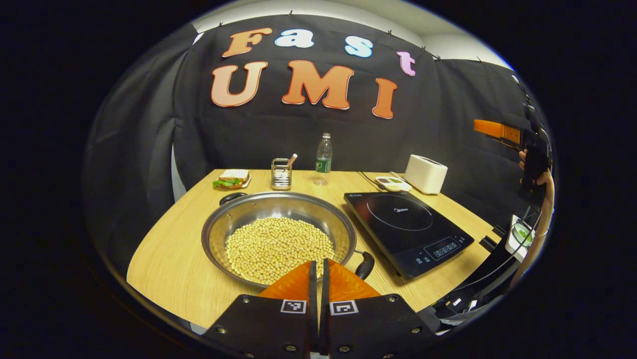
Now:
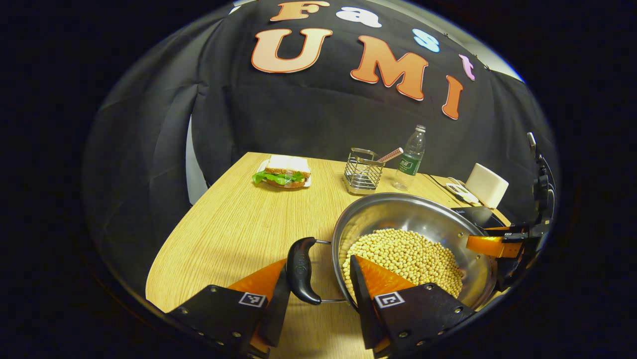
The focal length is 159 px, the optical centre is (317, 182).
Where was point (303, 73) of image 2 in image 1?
[247, 104]
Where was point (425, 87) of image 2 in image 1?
[350, 96]
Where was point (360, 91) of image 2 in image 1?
[291, 112]
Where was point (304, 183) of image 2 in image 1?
[242, 185]
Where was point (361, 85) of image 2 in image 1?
[291, 106]
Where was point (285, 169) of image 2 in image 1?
[230, 177]
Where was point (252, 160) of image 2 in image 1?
[216, 174]
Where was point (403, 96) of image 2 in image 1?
[329, 109]
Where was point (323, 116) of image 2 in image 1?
[265, 136]
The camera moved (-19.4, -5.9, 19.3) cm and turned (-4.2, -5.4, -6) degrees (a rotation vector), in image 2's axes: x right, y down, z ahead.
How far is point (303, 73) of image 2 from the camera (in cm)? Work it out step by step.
In image 1: (247, 104)
Lens distortion: too large to triangulate
Depth by eye ~ 47.9 cm
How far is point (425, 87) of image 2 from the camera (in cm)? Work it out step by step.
In image 1: (350, 96)
Lens distortion: too large to triangulate
Depth by eye ~ 48.8 cm
